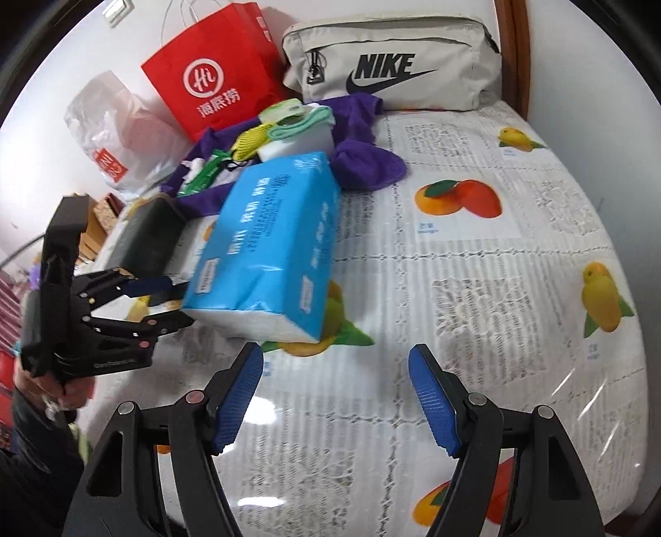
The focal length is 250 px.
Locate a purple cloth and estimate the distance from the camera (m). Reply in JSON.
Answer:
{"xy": [368, 161], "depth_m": 0.226}

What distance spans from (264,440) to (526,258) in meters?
0.240

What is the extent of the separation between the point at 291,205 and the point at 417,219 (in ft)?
0.354

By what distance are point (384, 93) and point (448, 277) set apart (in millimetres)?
308

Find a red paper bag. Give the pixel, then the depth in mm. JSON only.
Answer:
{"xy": [215, 79], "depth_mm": 312}

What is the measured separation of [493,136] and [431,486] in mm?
375

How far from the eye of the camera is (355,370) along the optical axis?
15.8cm

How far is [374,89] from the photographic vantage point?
0.981 ft

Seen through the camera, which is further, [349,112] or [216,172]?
[216,172]

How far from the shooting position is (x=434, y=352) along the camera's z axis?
0.150 meters

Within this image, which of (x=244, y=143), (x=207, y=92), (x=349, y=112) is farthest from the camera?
(x=207, y=92)

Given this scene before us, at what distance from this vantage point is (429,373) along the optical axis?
3.56 inches

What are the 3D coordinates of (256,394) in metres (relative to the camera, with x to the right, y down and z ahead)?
(-0.057, 0.082, 0.166)

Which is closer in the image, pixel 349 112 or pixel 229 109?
pixel 349 112

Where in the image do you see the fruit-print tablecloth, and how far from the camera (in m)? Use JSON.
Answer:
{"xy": [475, 264], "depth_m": 0.172}

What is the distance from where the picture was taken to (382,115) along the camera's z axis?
0.325m

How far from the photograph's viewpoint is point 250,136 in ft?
0.777

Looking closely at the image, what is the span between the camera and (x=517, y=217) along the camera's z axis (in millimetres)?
181

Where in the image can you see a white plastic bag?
[112, 136]

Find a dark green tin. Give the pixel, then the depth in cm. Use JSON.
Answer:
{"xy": [147, 236], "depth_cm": 24.3}

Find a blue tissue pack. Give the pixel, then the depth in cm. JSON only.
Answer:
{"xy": [273, 231], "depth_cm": 15.8}

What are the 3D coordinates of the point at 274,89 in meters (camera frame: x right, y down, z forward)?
(-0.110, -0.345, 0.354)

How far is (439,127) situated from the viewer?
278 millimetres
